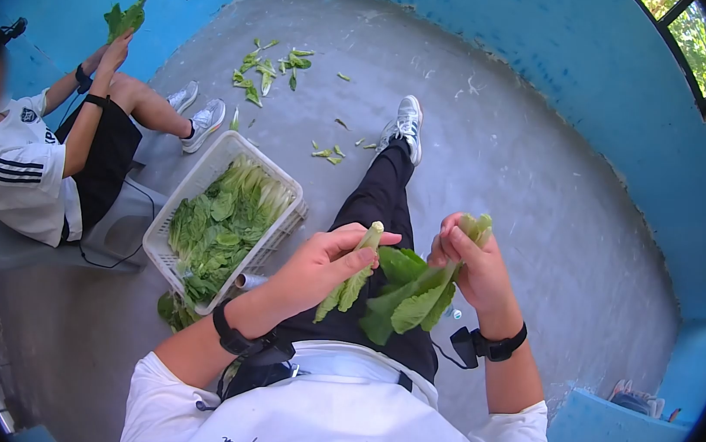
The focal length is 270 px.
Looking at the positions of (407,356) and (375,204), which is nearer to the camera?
(407,356)

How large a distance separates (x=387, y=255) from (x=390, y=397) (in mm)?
229

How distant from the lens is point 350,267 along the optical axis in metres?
0.262

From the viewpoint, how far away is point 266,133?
1.115 meters

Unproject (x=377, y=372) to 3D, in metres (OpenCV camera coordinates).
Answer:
(0.042, 0.253, 0.394)

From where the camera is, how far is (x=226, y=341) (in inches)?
10.55

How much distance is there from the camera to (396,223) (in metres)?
0.767

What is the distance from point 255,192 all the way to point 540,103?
1.778 metres

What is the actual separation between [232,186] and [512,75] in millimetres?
1713

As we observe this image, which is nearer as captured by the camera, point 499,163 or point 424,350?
point 424,350

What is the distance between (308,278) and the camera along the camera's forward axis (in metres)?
0.262

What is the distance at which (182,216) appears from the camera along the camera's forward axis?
800mm

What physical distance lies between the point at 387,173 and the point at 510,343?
2.134 feet

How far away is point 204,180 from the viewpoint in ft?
2.769

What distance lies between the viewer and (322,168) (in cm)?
110.4

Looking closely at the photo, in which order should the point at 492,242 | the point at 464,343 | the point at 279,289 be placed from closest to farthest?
the point at 279,289
the point at 492,242
the point at 464,343

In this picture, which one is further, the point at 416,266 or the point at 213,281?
the point at 213,281

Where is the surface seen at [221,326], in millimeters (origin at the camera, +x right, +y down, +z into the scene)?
(-152, 124, 269)

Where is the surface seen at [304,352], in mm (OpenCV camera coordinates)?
(-83, 229, 422)

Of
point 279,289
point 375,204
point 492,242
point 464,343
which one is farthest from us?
point 375,204

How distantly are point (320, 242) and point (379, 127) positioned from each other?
0.990 metres

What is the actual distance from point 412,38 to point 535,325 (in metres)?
1.721

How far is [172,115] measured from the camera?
0.734m
